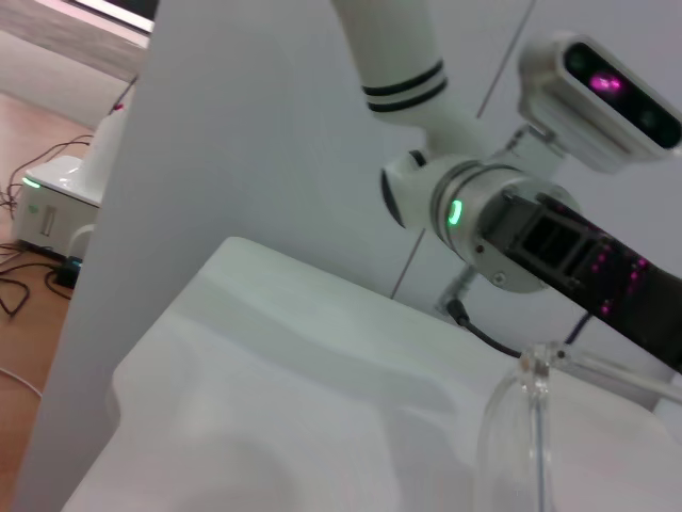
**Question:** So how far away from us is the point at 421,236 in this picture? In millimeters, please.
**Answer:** 772 millimeters

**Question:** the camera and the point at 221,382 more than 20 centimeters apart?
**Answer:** yes

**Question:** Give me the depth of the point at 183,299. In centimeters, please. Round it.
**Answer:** 56 centimeters

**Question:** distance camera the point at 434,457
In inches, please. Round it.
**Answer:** 20 inches

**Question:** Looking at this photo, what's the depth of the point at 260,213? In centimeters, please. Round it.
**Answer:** 77 centimeters

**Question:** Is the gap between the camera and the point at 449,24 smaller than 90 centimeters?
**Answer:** yes

